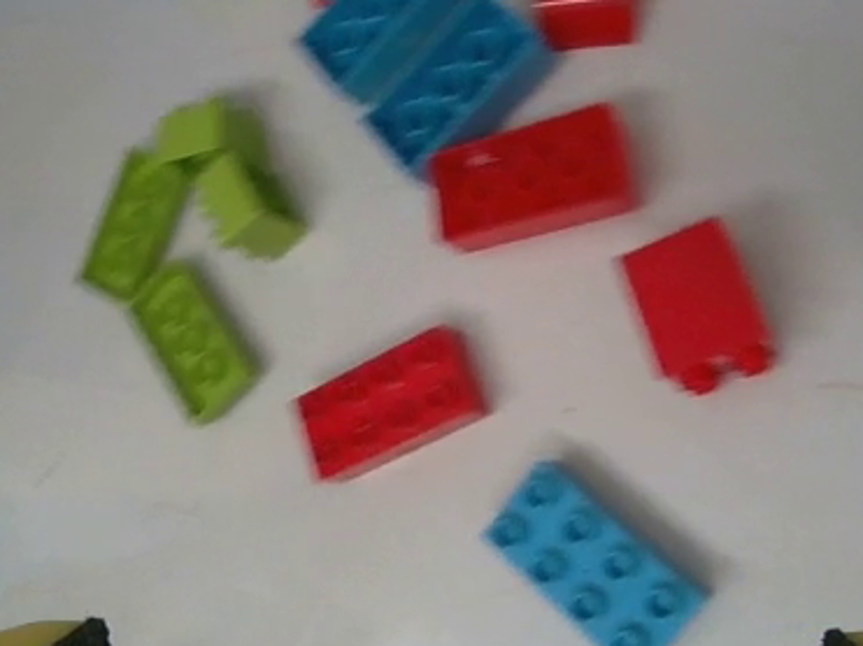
**Question:** If you stuck a marker halfway between the blue brick located at (561,540) and the red lego located at (692,286), which side of the marker would the blue brick located at (561,540) be on, left or right?
A: right B: left
**Answer:** B

**Question:** In a Ken Burns effect going from the blue brick located at (561,540) to the red lego located at (692,286), does the view drift left or right?
A: left B: right
**Answer:** B

